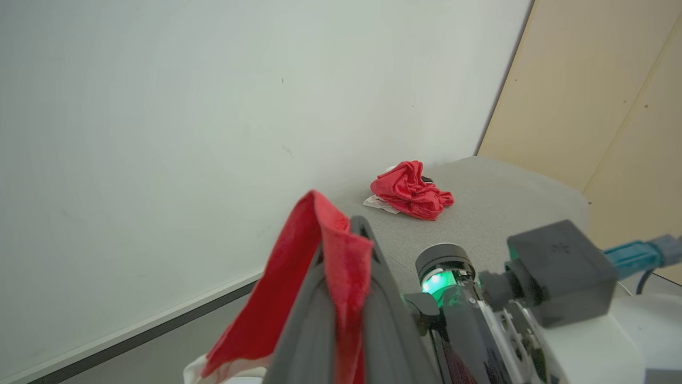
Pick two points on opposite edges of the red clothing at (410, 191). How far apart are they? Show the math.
Real size ≈ 14.9 cm
Edges: (390, 170), (436, 217)
Size in the image = √((436 − 390)² + (217 − 170)²) = 66 px
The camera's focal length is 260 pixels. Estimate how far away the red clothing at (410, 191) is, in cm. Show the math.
Distance = focal length × real size / size in the image = 260 × 14.9 / 66 = 58.7 cm
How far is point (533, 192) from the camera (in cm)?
77.4
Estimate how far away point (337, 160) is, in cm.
82.3
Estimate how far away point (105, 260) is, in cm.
48.6
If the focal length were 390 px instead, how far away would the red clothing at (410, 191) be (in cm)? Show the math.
Distance = focal length × real size / size in the image = 390 × 14.9 / 66 = 88.0 cm
